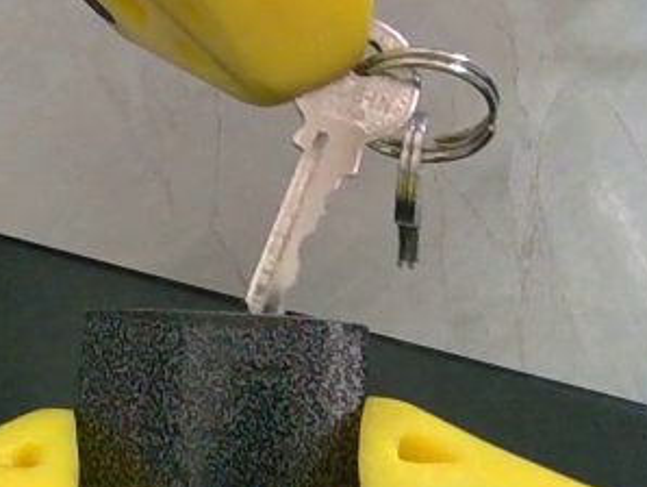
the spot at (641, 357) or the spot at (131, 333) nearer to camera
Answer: The spot at (131, 333)
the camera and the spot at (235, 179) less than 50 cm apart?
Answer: Yep
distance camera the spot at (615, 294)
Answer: Approximately 29.9 cm
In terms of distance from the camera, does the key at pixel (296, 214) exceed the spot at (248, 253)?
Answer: Nope
